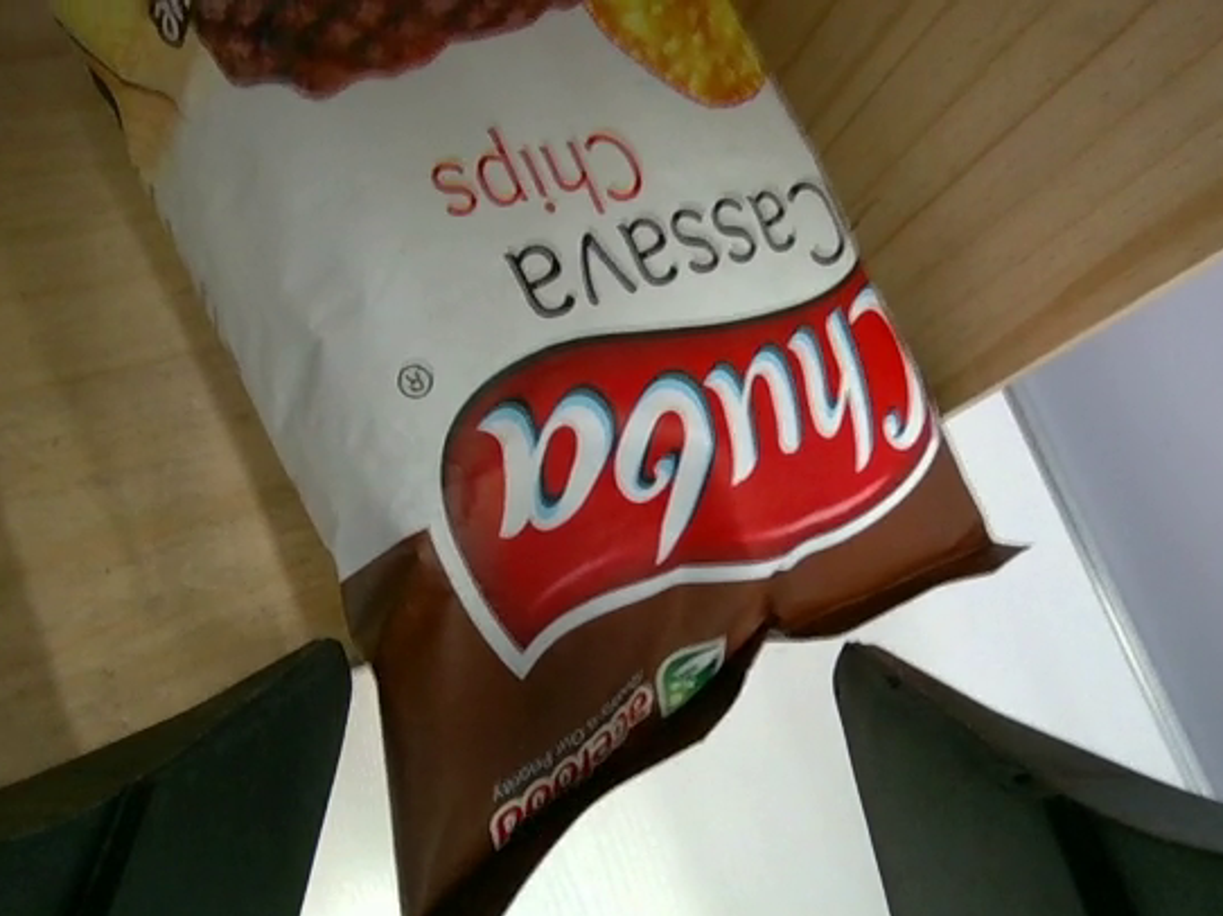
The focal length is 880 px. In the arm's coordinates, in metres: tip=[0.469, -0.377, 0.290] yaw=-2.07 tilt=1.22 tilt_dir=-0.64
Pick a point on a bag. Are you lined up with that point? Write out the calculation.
Bag: at (578, 373)
Where the gripper would land if it went straight down: (592, 667)
Error right in the picture ≈ -0.011 m
Error up in the picture ≈ 0.044 m
Picture right, in the arm's axes = (cos(yaw), sin(yaw)) = (cos(-2.07), sin(-2.07)) = (-0.479, -0.878)
Picture up, in the arm's axes = (-sin(yaw), cos(yaw)) = (0.878, -0.479)
Move = error right * picture right + error up * picture up = -0.011 * (-0.479, -0.878) + 0.044 * (0.878, -0.479) = (0.044, -0.011) m
New position = tip + move = (0.469, -0.377) + (0.044, -0.011) = (0.513, -0.388) m
Distance to move = sqrt(0.044^2 + (-0.011)^2) = 0.045 m
Lined up (within 0.02 m)? 0.045 >= 0.02, so no
